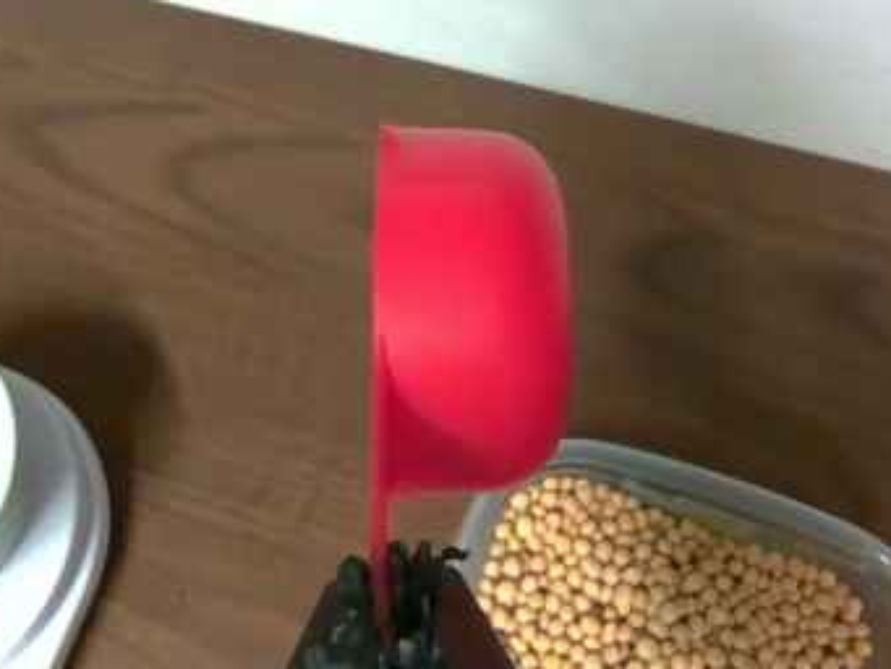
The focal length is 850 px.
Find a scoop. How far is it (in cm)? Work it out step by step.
Pixel: (435, 375)
Edge pixels: (373, 372), (567, 374)
Size in the image = sqrt((567 - 373)^2 + (374 - 372)^2) = 194 px
Real size: about 2.4 cm
Depth = focal length * real size / size in the image = 850 * 2.4 / 194 = 10.5 cm
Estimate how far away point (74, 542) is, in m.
0.33
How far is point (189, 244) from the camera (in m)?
0.43
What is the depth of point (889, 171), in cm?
44.8
